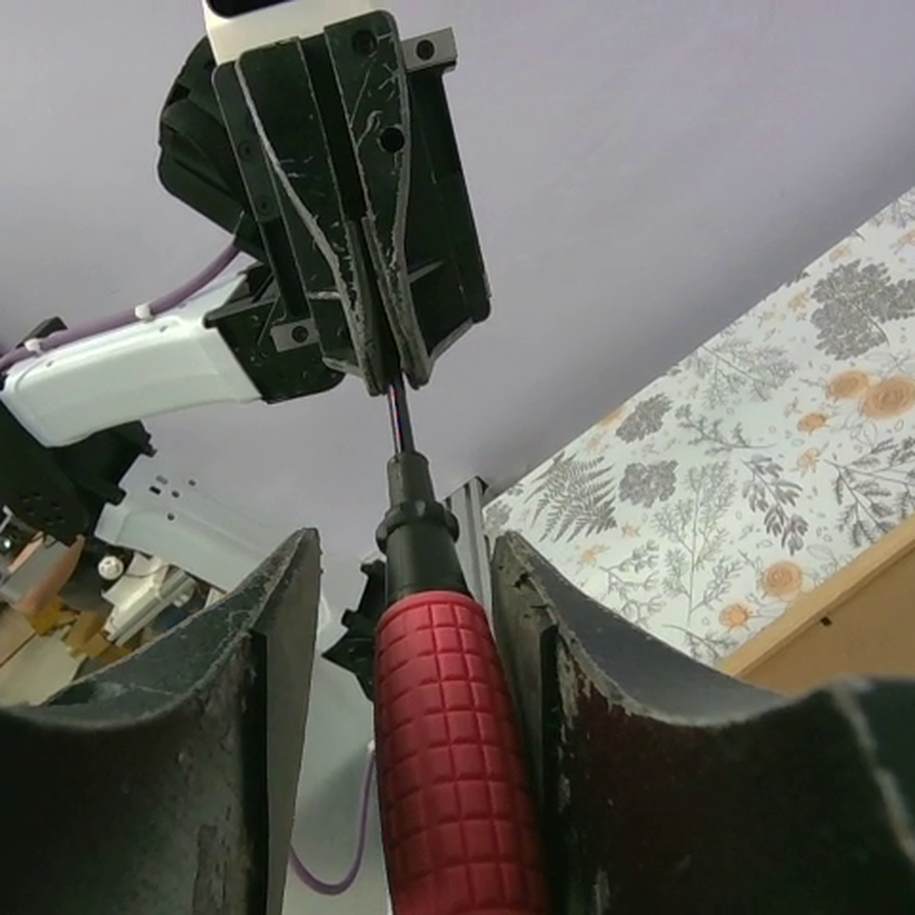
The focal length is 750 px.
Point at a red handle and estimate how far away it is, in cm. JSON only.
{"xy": [458, 811], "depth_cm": 9.1}
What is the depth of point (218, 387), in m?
0.41
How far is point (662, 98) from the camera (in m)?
0.68
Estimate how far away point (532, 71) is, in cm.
66.8
